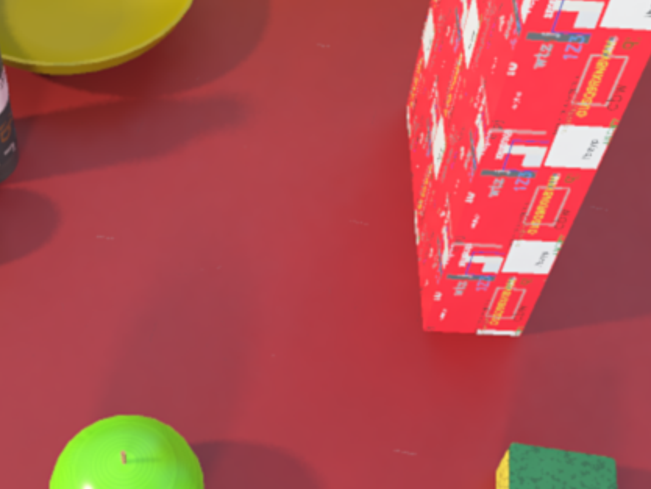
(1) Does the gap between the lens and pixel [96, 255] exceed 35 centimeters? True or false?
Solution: True
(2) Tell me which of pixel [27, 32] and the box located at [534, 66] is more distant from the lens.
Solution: The farther one is pixel [27, 32].
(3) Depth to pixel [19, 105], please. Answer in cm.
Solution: 73.6 centimeters, roughly.
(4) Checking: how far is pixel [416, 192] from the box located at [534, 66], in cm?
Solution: About 23.4 centimeters, straight-line.
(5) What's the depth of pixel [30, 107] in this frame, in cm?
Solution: The camera is 73.6 centimeters from pixel [30, 107].
